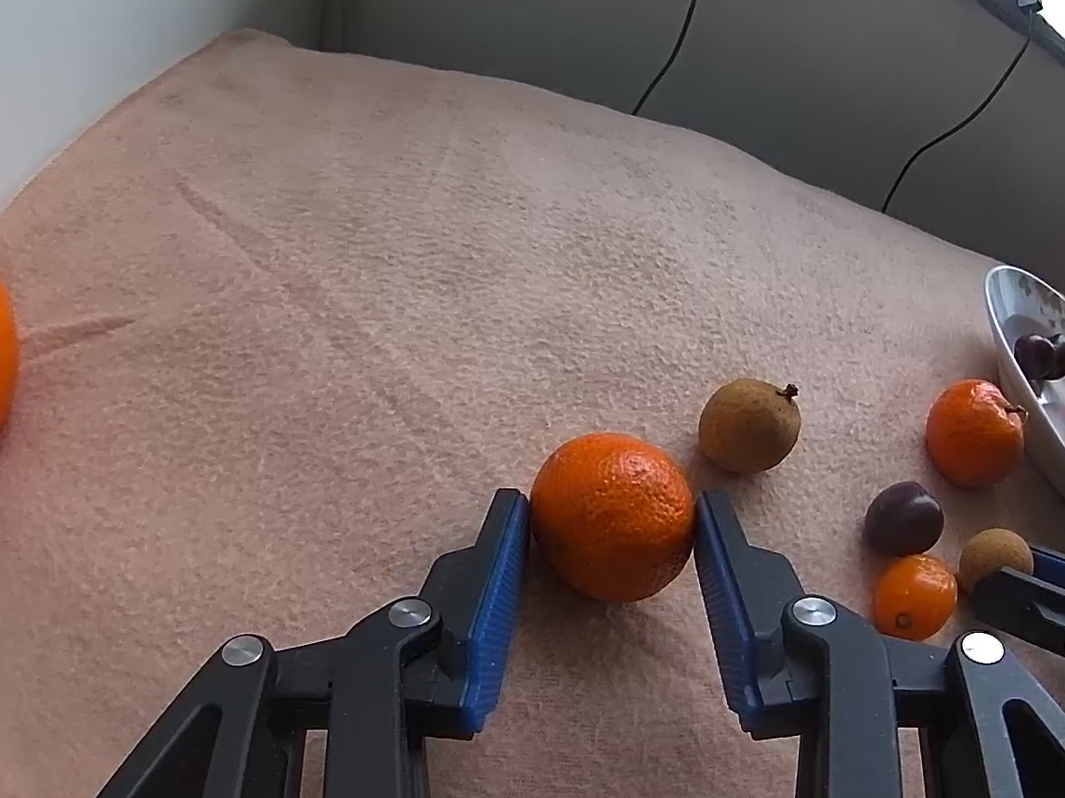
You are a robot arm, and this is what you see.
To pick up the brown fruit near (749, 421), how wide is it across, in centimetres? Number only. 2.8
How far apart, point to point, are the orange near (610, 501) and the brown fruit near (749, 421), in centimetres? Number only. 5.4
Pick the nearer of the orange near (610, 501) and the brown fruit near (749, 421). orange
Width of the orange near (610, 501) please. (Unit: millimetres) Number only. 33
